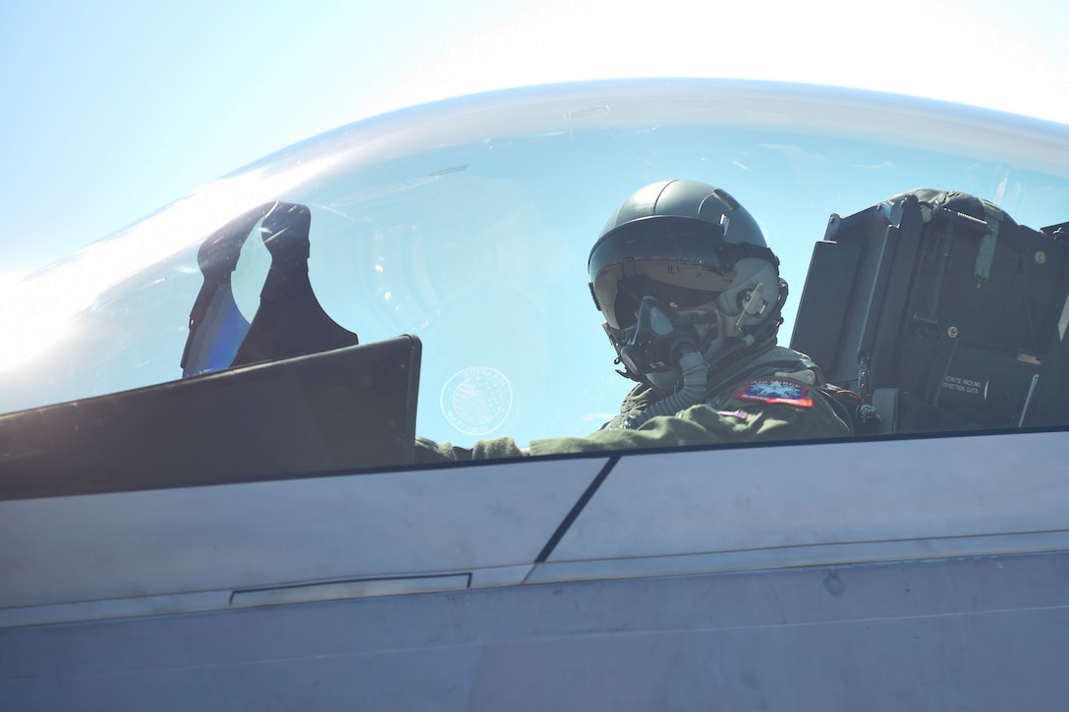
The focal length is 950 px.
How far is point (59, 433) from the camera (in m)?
0.973
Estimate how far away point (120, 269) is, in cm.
119.5
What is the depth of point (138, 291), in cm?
116.1
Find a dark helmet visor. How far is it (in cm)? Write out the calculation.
Location: (657, 265)
Endpoints: (591, 279), (719, 251)
Span in the image = sqrt((719 - 591)^2 + (279 - 251)^2) = 131 px
Actual span ≈ 19.2 cm
Depth = focal length * actual span / span in the image = 950 * 19.2 / 131 = 139.2 cm
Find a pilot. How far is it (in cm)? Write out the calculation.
Location: (690, 334)
Endpoints: (647, 446), (738, 202)
Span in the image = sqrt((738 - 647)^2 + (446 - 202)^2) = 260 px
Actual span ≈ 37.3 cm
Depth = focal length * actual span / span in the image = 950 * 37.3 / 260 = 136.3 cm
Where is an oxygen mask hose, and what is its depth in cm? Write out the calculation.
Location: (682, 395)
Endpoints: (633, 429), (703, 360)
Span in the image = sqrt((703 - 633)^2 + (429 - 360)^2) = 98 px
Actual span ≈ 13.7 cm
Depth = focal length * actual span / span in the image = 950 * 13.7 / 98 = 132.8 cm
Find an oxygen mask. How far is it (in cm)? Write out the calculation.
Location: (665, 340)
Endpoints: (628, 370), (706, 309)
Span in the image = sqrt((706 - 628)^2 + (370 - 309)^2) = 99 px
Actual span ≈ 14.4 cm
Depth = focal length * actual span / span in the image = 950 * 14.4 / 99 = 138.2 cm
